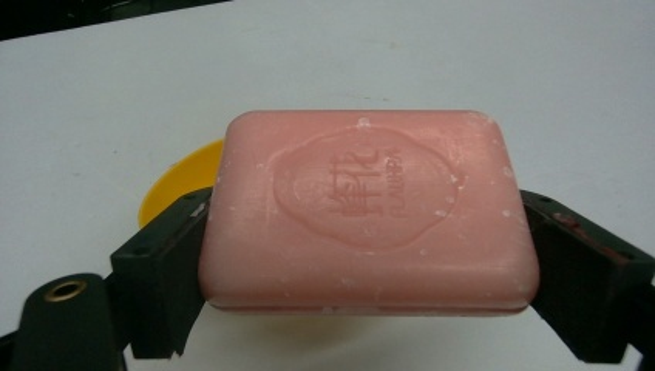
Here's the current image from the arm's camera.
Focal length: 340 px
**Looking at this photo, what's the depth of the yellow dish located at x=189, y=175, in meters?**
0.160m.

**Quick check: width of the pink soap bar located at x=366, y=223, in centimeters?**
4.9cm.

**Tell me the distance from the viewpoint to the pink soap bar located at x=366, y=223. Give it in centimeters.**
7.3cm.

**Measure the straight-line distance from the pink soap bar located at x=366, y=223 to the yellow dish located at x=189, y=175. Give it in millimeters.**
115mm.

